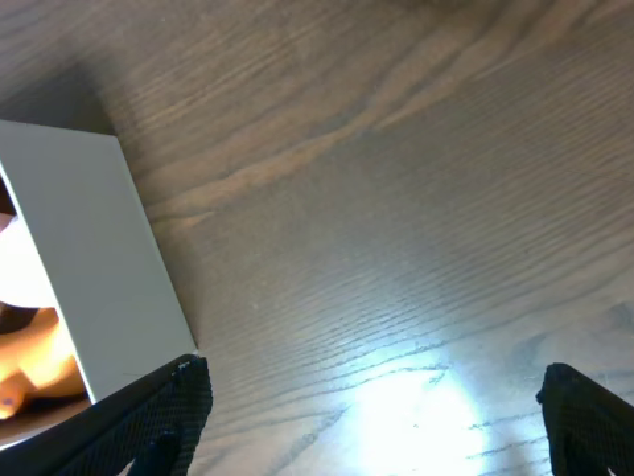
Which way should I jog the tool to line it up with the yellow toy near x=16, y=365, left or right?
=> Left.
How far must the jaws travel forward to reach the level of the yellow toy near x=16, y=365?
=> About 15.7 cm.
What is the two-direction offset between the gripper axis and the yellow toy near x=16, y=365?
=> Left 24.8 cm, down 13.3 cm.
